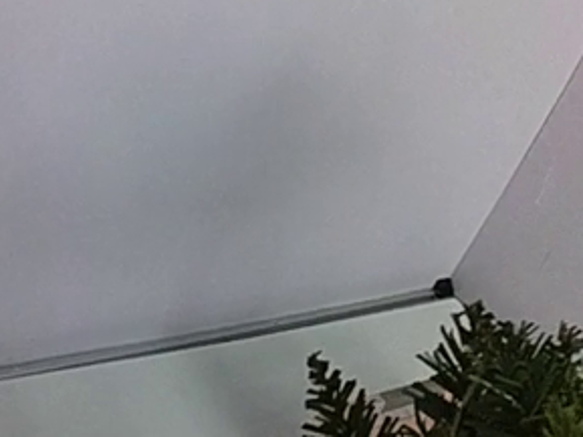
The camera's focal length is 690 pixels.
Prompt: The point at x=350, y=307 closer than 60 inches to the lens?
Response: Yep.

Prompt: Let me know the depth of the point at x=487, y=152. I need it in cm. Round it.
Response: 78 centimetres from the camera.

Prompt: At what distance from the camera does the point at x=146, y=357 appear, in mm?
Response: 580 millimetres, roughly.

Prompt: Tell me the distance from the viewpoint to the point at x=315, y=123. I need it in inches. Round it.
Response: It's about 23 inches away.

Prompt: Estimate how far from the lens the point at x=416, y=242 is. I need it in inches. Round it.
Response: Roughly 32 inches from the viewpoint.

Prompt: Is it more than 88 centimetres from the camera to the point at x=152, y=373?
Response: Nope.

